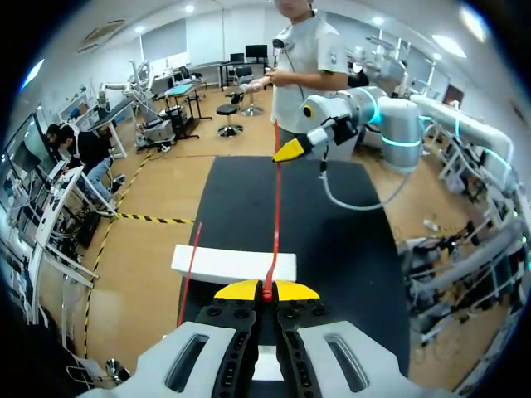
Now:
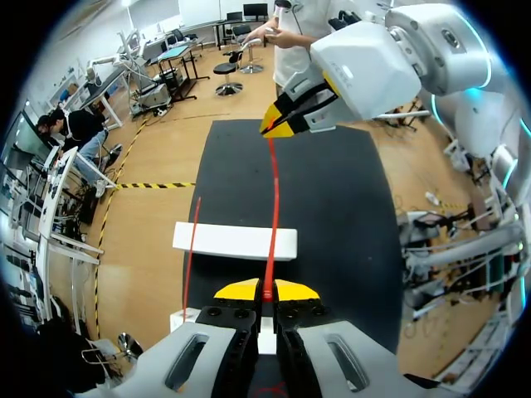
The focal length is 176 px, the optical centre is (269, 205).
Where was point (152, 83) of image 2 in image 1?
[158, 118]
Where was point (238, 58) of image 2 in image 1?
[239, 99]
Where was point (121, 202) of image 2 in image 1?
[120, 231]
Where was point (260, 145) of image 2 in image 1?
[260, 180]
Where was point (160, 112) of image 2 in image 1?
[164, 148]
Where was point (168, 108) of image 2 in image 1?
[172, 145]
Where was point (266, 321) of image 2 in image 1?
[266, 348]
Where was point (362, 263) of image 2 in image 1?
[365, 288]
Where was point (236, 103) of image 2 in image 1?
[236, 144]
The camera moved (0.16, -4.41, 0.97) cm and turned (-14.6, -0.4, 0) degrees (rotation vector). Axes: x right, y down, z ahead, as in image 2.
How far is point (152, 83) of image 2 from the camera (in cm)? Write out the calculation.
Match in image 1: (158, 118)
Lens distortion: too large to triangulate
Depth by eye ~ 156.9 cm
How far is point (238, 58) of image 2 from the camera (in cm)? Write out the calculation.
Match in image 1: (239, 99)
Lens distortion: too large to triangulate
Depth by eye ~ 141.1 cm
